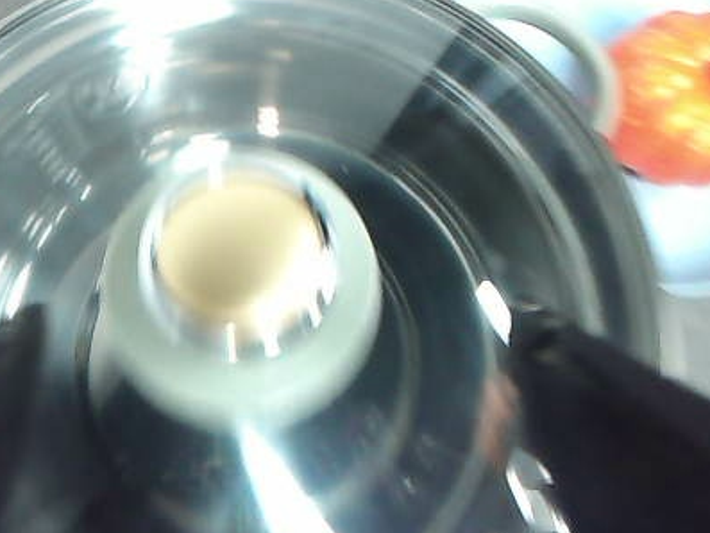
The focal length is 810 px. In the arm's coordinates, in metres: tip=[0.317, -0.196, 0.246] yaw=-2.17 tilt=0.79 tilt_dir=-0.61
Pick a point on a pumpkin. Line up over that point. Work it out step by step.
Pumpkin: pixel (700, 97)
Where the gripper would land: (278, 389)
Offset right in the picture ~ 0.181 m
Offset up in the picture ~ 0.138 m
Picture right, in the arm's axes = (cos(yaw), sin(yaw)) = (cos(-2.17), sin(-2.17)) = (-0.564, -0.826)
Picture up, in the arm's axes = (-sin(yaw), cos(yaw)) = (0.826, -0.564)
Move = offset right * picture right + offset up * picture up = 0.181 * (-0.564, -0.826) + 0.138 * (0.826, -0.564) = (0.012, -0.227) m
Target = tip + move = (0.317, -0.196) + (0.012, -0.227) = (0.329, -0.423) m
Distance to move = sqrt(0.012**2 + (-0.227)**2) = 0.227 m
Lined up before the move (within 0.02 m)? 0.227 >= 0.02, so no
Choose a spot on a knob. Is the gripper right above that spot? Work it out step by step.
Knob: pixel (235, 292)
Where the gripper would land: (278, 389)
Offset right in the picture ~ -0.010 m
Offset up in the picture ~ 0.018 m
Picture right, in the arm's axes = (cos(yaw), sin(yaw)) = (cos(-2.17), sin(-2.17)) = (-0.564, -0.826)
Picture up, in the arm's axes = (-sin(yaw), cos(yaw)) = (0.826, -0.564)
Move = offset right * picture right + offset up * picture up = -0.010 * (-0.564, -0.826) + 0.018 * (0.826, -0.564) = (0.021, -0.002) m
Target = tip + move = (0.317, -0.196) + (0.021, -0.002) = (0.338, -0.198) m
Distance to move = sqrt(0.021**2 + (-0.002)**2) = 0.021 m
Lined up (within 0.02 m)? 0.021 >= 0.02, so no
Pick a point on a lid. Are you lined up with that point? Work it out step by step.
Lid: pixel (16, 197)
Where the gripper would land: (278, 389)
Offset right in the picture ~ -0.094 m
Offset up in the picture ~ 0.080 m
Picture right, in the arm's axes = (cos(yaw), sin(yaw)) = (cos(-2.17), sin(-2.17)) = (-0.564, -0.826)
Picture up, in the arm's axes = (-sin(yaw), cos(yaw)) = (0.826, -0.564)
Move = offset right * picture right + offset up * picture up = -0.094 * (-0.564, -0.826) + 0.080 * (0.826, -0.564) = (0.119, 0.033) m
Target = tip + move = (0.317, -0.196) + (0.119, 0.033) = (0.436, -0.163) m
Distance to move = sqrt(0.119**2 + 0.033**2) = 0.123 m
Lined up (within 0.02 m)? 0.123 >= 0.02, so no
